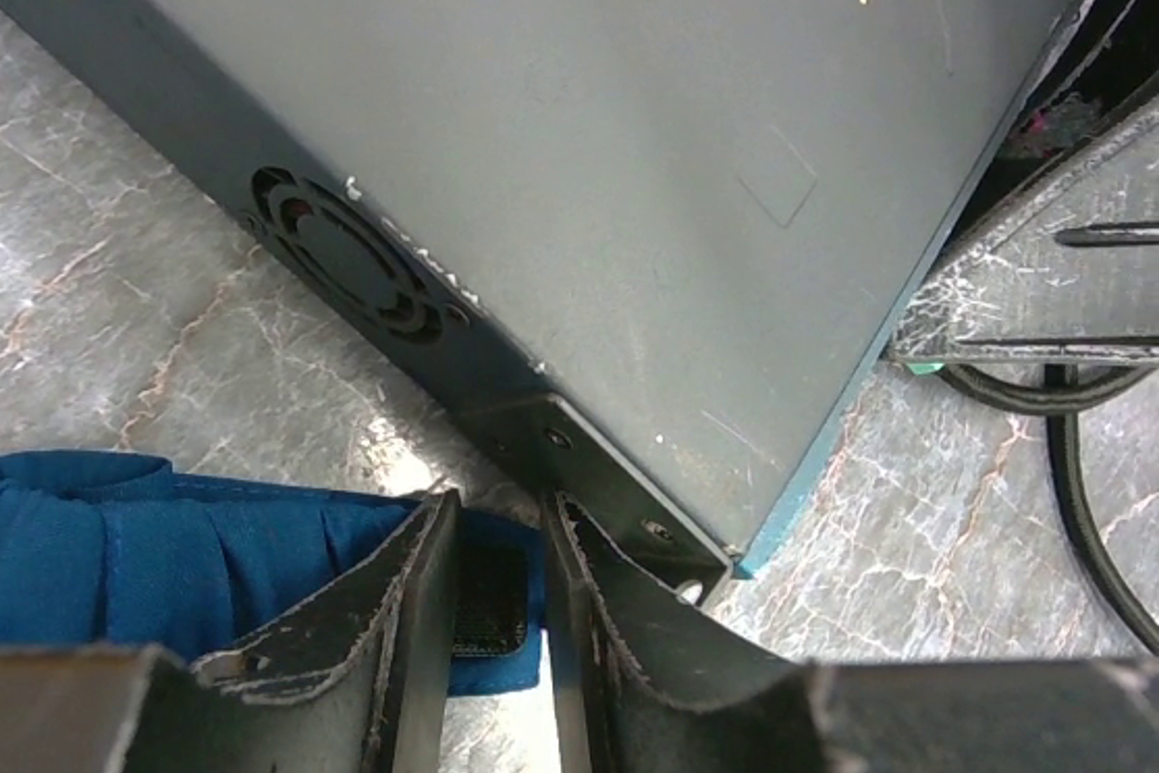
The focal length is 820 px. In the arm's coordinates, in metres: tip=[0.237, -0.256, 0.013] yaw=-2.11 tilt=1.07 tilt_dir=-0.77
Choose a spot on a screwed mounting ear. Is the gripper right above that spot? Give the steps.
Screwed mounting ear: pixel (609, 501)
Where the gripper would land: (488, 512)
Error right in the image ≈ 0.013 m
Error up in the image ≈ 0.000 m
Image right, in the arm's axes = (cos(yaw), sin(yaw)) = (cos(-2.11), sin(-2.11)) = (-0.513, -0.858)
Image up, in the arm's axes = (-sin(yaw), cos(yaw)) = (0.858, -0.513)
Move = error right × image right + error up × image up = 0.013 × (-0.513, -0.858) + 0.000 × (0.858, -0.513) = (-0.007, -0.011) m
Target = tip + move = (0.237, -0.256) + (-0.007, -0.011) = (0.230, -0.267) m
Distance to move = √((-0.007)² + (-0.011)²) = 0.013 m
Lined up (within 0.02 m)? 0.013 < 0.02, so yes
